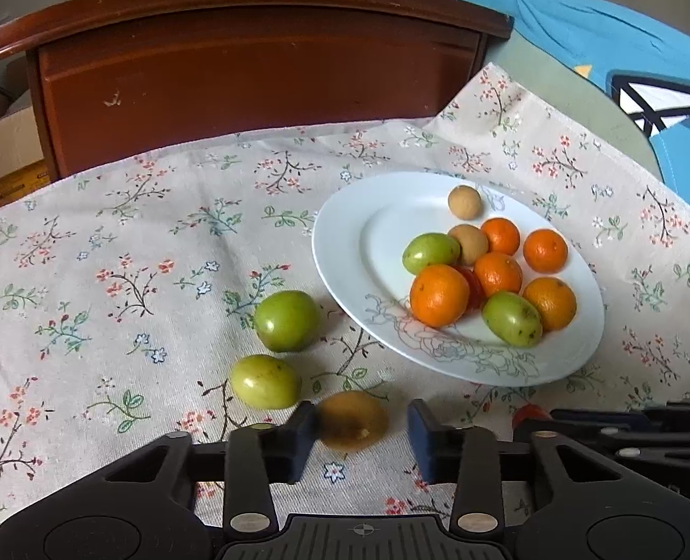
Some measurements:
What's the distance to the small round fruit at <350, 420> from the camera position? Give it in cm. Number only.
14.5
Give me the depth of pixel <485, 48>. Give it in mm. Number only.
385
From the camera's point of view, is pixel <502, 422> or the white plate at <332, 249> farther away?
white plate at <332, 249>
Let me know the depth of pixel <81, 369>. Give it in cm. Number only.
16.6
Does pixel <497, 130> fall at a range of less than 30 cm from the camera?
no
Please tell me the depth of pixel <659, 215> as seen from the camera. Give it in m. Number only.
0.252
